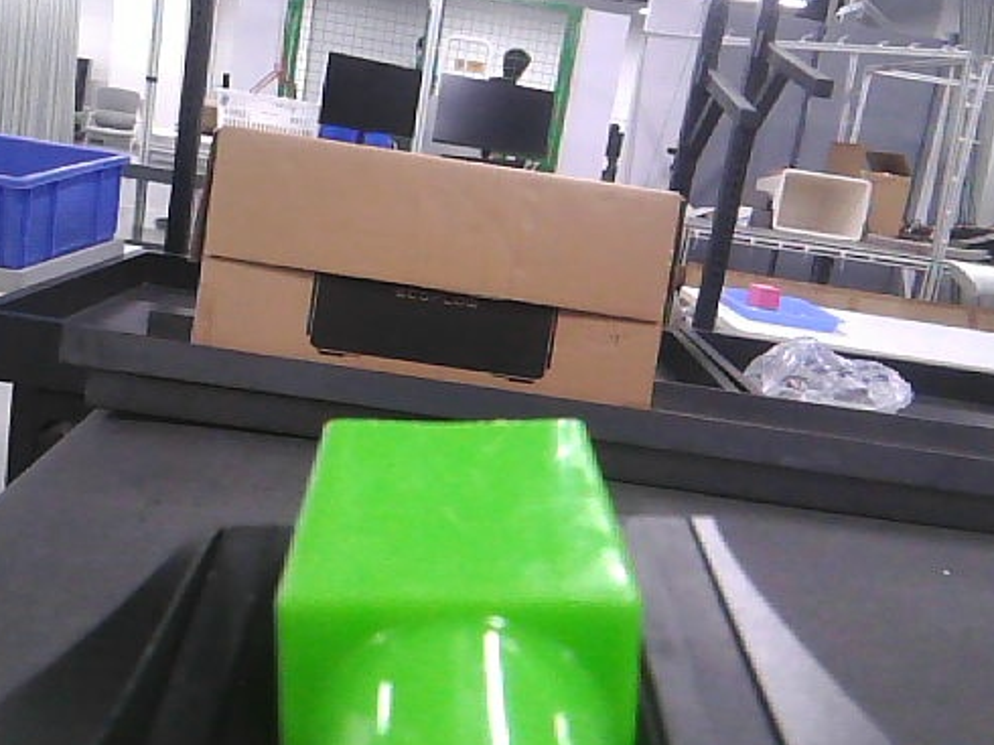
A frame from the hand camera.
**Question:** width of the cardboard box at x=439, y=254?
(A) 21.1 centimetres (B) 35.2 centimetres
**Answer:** A

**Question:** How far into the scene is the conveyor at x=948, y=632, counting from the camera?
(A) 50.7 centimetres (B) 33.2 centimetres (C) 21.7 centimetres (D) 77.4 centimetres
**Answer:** D

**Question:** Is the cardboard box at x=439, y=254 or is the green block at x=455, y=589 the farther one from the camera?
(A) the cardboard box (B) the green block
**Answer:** A

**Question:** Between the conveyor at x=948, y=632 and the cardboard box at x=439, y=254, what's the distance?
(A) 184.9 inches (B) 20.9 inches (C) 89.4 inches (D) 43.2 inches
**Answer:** B

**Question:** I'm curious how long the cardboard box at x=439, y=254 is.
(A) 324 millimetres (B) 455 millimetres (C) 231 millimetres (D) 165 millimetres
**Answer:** B

